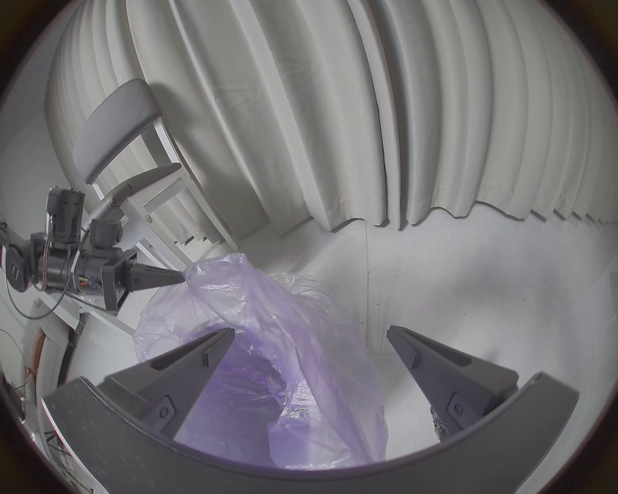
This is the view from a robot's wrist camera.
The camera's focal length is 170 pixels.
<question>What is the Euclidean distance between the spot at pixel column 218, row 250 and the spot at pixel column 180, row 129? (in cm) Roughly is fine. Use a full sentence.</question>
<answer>The vector from the spot at pixel column 218, row 250 to the spot at pixel column 180, row 129 has a length of 55 centimetres.</answer>
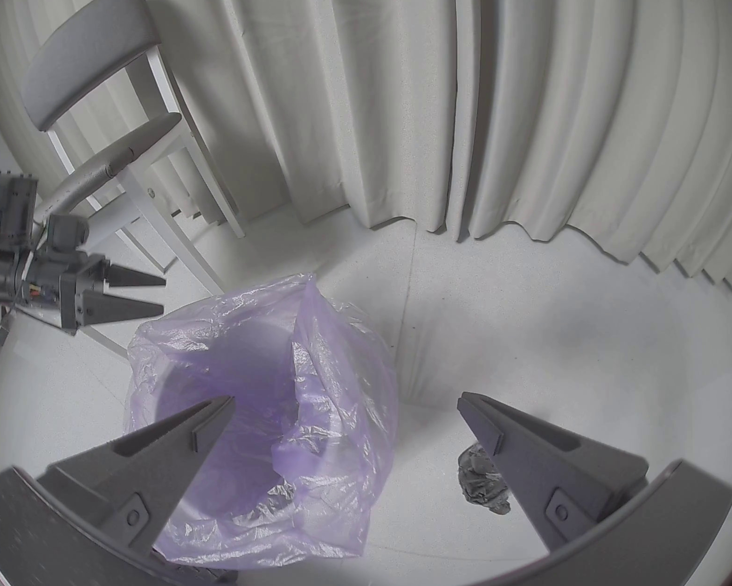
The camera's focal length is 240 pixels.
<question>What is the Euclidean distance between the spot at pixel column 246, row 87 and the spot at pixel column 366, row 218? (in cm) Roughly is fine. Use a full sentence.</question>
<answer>The vector from the spot at pixel column 246, row 87 to the spot at pixel column 366, row 218 has a length of 48 centimetres.</answer>
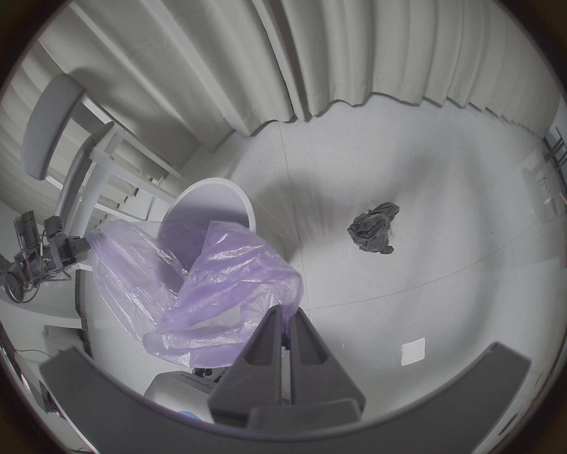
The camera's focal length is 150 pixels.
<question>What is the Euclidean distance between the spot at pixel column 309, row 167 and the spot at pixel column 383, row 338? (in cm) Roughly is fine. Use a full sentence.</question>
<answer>The vector from the spot at pixel column 309, row 167 to the spot at pixel column 383, row 338 has a length of 54 centimetres.</answer>
